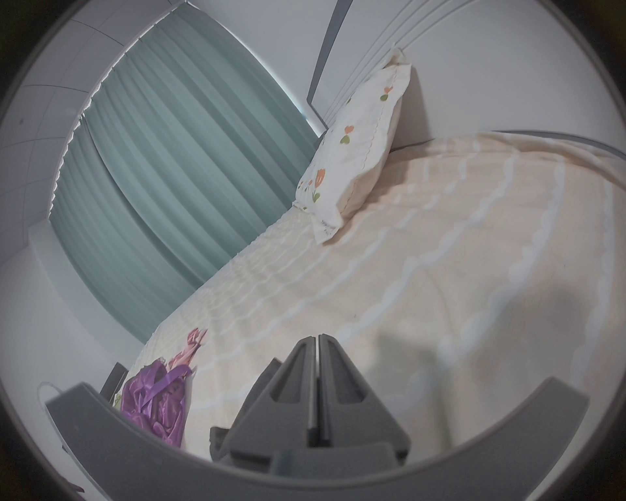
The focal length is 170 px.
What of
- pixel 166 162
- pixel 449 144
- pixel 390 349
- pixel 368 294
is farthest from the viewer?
pixel 166 162

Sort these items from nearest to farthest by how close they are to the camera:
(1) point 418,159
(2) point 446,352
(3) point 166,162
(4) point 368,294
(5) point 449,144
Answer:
(2) point 446,352 < (4) point 368,294 < (5) point 449,144 < (1) point 418,159 < (3) point 166,162

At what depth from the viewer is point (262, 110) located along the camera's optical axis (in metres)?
1.041

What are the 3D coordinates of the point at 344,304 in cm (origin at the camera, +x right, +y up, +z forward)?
(3.6, -5.8, 17.9)

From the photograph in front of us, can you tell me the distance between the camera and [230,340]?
270mm

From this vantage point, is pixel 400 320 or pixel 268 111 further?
pixel 268 111

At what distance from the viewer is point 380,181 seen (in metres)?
0.372

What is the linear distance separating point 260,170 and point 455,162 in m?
1.267

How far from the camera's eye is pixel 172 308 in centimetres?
147.2

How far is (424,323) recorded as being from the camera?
0.108m

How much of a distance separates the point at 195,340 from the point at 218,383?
216mm

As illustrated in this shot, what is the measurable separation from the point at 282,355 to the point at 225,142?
1457mm

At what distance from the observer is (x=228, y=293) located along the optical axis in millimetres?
507

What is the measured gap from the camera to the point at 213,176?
1149mm

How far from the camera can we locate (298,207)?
761 millimetres

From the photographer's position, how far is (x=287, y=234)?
0.552 meters

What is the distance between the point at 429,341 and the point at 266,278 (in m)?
0.343

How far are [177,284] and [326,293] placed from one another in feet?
6.002

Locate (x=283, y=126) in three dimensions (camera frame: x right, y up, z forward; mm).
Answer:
(-218, 954, 1112)

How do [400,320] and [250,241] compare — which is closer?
[400,320]

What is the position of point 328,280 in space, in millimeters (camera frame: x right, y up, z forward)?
(22, -41, 231)

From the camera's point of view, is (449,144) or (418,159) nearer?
(449,144)

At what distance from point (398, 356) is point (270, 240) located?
61.1 centimetres
